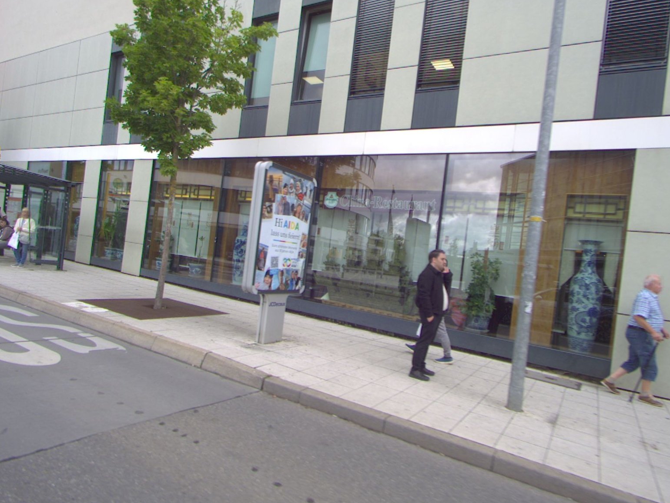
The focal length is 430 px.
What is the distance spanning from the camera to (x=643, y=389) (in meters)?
6.02

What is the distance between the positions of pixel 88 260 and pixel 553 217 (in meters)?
13.9

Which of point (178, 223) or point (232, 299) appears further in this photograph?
point (178, 223)

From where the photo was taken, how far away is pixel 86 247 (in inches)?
572

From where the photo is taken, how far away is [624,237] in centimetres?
691

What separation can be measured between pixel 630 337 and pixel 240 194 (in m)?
9.08

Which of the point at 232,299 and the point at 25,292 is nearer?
the point at 25,292

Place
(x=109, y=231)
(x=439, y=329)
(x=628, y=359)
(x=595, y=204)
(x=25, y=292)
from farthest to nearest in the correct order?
1. (x=109, y=231)
2. (x=25, y=292)
3. (x=595, y=204)
4. (x=628, y=359)
5. (x=439, y=329)

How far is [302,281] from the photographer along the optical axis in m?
6.92

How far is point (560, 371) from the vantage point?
274 inches

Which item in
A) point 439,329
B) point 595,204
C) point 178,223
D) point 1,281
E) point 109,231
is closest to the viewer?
point 439,329

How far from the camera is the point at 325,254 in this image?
10.1 m

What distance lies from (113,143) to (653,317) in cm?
1477

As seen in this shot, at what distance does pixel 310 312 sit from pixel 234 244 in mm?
3348

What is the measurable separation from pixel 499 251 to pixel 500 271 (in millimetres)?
362

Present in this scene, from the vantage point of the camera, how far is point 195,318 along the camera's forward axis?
772 centimetres

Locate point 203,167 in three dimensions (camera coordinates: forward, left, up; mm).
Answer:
(12062, 3653, 2234)

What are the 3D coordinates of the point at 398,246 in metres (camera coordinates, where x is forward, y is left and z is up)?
(9.08, -1.35, 0.11)

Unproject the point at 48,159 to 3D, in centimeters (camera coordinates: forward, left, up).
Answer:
(1624, 1065, 327)

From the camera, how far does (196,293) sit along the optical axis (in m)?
11.1

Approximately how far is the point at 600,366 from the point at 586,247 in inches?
71.5

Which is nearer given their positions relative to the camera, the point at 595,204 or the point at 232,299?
the point at 595,204

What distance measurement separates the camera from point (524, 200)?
776 cm
